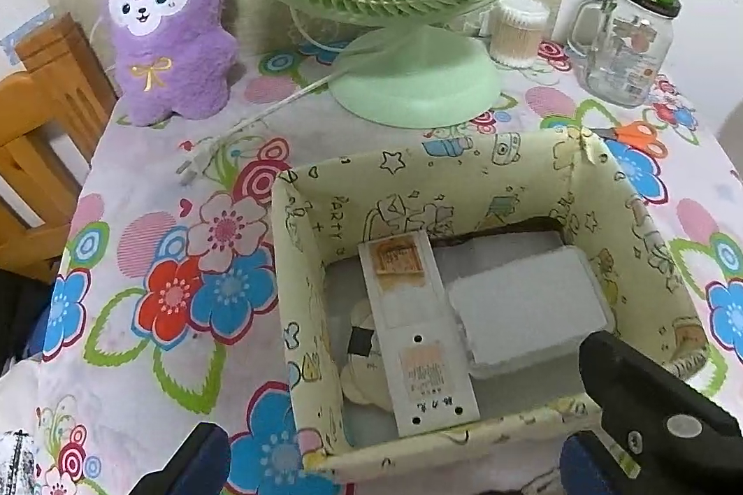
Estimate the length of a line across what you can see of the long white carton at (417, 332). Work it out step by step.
True size ~ 4.6 cm
Endpoints: (378, 341), (459, 323)
Size in pixels = sqrt((459 - 378)**2 + (341 - 323)**2) = 83 px
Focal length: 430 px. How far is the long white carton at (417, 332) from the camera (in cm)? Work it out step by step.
Distance = focal length * true size / size in pixels = 430 * 4.6 / 83 = 23.8 cm
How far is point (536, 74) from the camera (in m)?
0.411
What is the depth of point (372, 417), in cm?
24.7
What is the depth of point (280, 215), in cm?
20.5
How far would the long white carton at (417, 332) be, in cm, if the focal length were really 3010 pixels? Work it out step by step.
Distance = focal length * true size / size in pixels = 3010 * 4.6 / 83 = 166.8 cm
